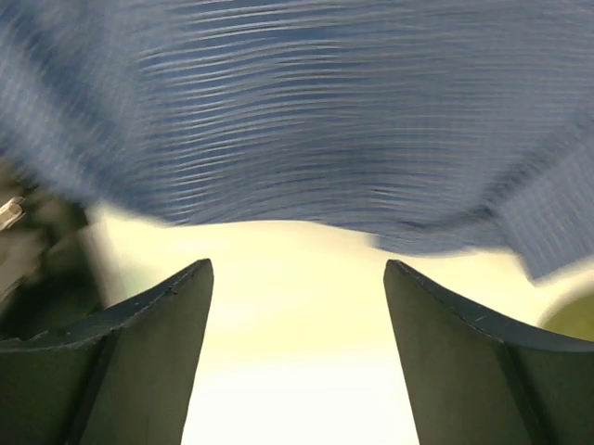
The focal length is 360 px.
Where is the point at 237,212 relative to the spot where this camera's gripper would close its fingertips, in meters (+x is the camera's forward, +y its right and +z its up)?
(0.125, -0.047, 0.026)

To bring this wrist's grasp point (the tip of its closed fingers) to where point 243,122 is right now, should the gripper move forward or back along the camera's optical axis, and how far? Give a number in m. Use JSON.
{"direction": "forward", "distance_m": 0.096}

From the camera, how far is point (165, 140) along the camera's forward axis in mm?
247

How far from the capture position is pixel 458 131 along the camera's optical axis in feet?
0.838

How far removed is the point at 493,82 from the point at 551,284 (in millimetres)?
201

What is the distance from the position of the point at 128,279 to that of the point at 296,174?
16.1 centimetres

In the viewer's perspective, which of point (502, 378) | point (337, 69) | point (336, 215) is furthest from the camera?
point (336, 215)

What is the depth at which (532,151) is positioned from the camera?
264 mm

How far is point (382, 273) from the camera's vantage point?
0.309 metres

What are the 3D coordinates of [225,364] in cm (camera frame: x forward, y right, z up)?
(33.7, -7.1, -13.0)

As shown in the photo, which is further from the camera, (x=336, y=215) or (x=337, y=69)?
(x=336, y=215)

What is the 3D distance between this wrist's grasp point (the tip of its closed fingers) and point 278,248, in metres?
0.143

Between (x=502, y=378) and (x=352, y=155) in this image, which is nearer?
(x=502, y=378)

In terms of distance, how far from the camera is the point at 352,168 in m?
0.265

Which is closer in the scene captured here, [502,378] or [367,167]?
[502,378]

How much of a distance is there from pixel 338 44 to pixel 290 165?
0.084 metres

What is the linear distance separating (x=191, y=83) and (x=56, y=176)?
11.1 centimetres

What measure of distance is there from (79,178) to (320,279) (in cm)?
19.5

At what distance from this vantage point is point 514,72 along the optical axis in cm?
24.0

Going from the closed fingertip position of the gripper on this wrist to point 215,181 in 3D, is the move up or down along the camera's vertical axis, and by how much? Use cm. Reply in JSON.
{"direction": "up", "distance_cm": 4.9}

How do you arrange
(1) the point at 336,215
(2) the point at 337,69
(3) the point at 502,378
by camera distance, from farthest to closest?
(1) the point at 336,215, (2) the point at 337,69, (3) the point at 502,378

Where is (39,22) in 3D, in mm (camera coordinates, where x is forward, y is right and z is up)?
(210, -153, 119)

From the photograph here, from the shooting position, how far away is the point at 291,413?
1.221ft

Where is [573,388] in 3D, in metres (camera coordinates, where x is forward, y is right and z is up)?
(0.052, 0.039, -0.024)

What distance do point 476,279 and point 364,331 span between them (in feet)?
0.361

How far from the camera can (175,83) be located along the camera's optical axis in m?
0.232

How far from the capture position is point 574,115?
0.255 metres
